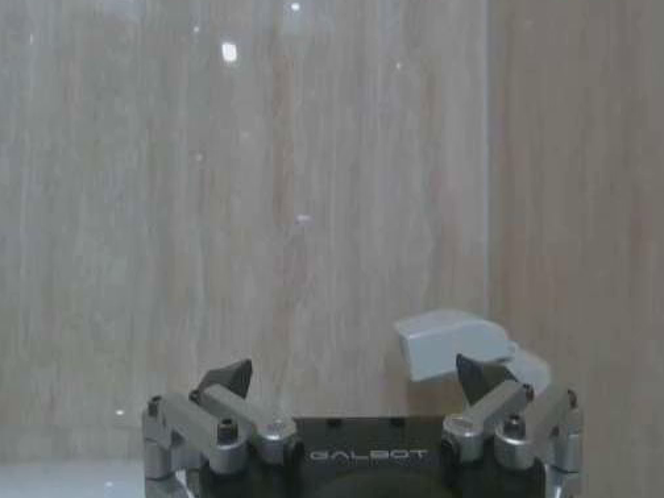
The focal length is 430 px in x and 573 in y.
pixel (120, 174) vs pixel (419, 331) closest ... Pixel (419, 331)
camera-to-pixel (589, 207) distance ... 0.363m
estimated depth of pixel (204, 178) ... 0.550m
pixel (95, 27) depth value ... 0.553m
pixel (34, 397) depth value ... 0.522m
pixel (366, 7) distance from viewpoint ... 0.577m
